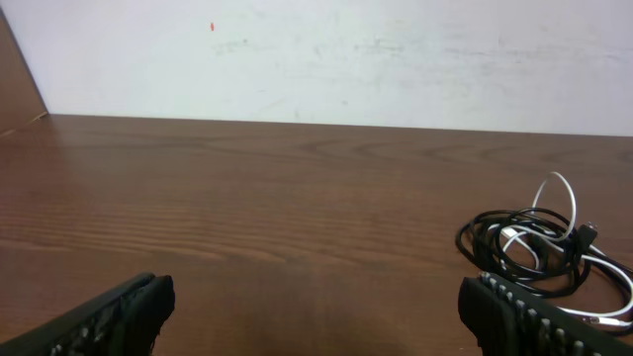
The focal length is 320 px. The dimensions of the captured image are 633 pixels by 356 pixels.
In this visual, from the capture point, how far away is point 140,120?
0.612 m

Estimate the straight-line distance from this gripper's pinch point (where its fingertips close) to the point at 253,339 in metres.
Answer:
0.188

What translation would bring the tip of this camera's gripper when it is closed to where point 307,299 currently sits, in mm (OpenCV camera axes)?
(-9, 73, 189)

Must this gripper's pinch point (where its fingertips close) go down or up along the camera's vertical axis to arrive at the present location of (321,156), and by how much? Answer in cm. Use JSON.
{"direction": "up", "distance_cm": 6.8}

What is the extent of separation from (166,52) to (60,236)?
13.96 inches

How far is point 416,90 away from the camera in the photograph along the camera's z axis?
56.9 cm

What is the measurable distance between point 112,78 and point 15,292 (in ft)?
1.414

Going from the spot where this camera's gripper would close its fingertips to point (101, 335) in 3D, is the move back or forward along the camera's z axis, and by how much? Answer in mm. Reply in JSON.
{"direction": "back", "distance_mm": 32}

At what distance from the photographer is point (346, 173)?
465 millimetres

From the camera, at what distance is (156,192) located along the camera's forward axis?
41.5 centimetres

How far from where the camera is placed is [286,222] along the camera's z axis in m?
0.372

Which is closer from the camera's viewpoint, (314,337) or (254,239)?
(314,337)

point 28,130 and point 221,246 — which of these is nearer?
point 221,246

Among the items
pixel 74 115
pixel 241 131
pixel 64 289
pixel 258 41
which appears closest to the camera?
pixel 64 289

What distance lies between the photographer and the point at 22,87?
1.893 ft

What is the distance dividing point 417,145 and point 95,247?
0.472 m

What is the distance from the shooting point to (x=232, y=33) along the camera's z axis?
53.3 centimetres

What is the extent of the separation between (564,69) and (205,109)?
63.8 cm

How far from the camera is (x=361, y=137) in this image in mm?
567

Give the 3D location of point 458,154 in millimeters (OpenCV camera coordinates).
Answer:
(228, -39, 522)

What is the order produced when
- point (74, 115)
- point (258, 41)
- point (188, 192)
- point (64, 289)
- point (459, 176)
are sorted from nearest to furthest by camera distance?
1. point (64, 289)
2. point (188, 192)
3. point (459, 176)
4. point (258, 41)
5. point (74, 115)

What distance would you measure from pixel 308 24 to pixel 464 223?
386mm

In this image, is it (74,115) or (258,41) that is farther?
(74,115)

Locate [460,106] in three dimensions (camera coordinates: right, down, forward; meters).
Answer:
(0.257, -0.131, 0.581)

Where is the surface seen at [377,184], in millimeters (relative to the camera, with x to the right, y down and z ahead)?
(81, 8, 445)

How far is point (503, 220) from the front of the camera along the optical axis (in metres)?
0.360

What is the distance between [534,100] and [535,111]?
22 mm
